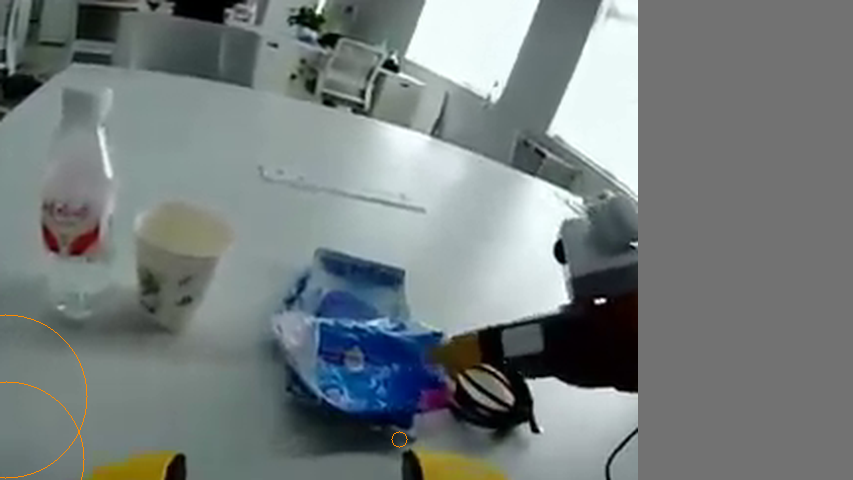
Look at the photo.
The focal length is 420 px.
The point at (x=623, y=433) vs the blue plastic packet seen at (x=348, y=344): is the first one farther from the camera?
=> Yes
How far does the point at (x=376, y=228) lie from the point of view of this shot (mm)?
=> 587 mm
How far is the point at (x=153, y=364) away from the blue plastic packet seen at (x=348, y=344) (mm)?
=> 151 mm
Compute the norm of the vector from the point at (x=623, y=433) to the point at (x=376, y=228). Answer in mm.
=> 442 mm
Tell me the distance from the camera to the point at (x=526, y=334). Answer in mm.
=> 267 mm
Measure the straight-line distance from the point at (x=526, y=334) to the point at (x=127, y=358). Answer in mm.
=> 286 mm
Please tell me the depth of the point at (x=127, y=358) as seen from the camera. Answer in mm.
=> 268 mm
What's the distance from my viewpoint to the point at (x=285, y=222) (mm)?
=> 513 mm
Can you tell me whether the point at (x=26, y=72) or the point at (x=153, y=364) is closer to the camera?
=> The point at (x=153, y=364)
